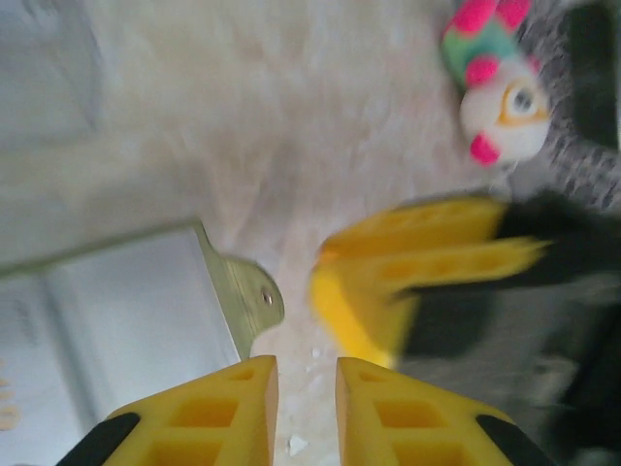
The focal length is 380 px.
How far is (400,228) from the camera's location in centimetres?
13.1

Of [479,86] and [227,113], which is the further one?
[479,86]

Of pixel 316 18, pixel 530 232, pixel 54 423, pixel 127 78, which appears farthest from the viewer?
pixel 316 18

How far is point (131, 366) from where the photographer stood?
0.185m

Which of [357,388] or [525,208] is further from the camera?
[525,208]

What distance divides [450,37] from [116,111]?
404 millimetres

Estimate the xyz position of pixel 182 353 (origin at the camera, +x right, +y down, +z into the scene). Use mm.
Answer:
(-65, 63, 203)

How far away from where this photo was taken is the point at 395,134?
369 millimetres

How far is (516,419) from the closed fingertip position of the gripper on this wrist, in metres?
0.060

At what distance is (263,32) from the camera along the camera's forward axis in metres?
0.280

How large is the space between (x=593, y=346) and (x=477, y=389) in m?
0.031

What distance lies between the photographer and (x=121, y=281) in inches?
7.45

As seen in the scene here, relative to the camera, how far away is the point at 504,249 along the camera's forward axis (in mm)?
101

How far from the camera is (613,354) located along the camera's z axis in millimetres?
93

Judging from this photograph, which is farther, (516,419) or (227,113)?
(227,113)

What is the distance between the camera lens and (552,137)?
0.538 metres

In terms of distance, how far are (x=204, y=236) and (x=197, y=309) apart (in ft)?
0.137

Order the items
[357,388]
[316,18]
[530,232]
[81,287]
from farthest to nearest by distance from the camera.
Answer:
[316,18]
[81,287]
[530,232]
[357,388]

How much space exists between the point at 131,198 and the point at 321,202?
0.137 m

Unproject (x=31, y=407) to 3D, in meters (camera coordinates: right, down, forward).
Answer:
(-0.110, 0.069, 0.153)

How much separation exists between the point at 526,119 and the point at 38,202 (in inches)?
17.76

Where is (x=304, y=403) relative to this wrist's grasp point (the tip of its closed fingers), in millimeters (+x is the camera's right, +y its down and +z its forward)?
(-1, 75, 154)

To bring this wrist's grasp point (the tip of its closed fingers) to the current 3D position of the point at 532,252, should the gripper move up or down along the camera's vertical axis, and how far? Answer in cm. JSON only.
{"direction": "up", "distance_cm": 3.0}

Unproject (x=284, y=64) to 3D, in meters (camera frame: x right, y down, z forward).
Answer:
(-0.015, -0.130, 0.288)

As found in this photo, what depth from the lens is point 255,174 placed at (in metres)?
0.254

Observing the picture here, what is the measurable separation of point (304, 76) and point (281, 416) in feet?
0.810

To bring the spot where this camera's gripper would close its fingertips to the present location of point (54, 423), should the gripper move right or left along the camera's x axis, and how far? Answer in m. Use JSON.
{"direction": "left", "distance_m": 0.103}
